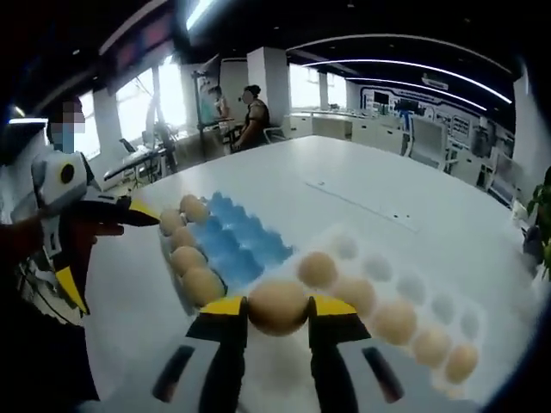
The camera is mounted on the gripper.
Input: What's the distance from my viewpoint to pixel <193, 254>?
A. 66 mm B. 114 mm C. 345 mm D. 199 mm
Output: D
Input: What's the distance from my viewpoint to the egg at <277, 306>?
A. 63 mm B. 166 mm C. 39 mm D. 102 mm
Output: D
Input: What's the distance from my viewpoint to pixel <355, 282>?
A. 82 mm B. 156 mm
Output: B
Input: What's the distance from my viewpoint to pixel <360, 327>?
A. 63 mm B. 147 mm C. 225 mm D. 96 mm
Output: A
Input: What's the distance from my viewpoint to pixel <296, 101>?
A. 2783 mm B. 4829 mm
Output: B
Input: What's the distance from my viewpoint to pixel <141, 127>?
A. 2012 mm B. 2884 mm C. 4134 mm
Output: B
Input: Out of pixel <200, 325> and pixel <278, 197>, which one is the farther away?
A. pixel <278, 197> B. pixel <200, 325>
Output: A
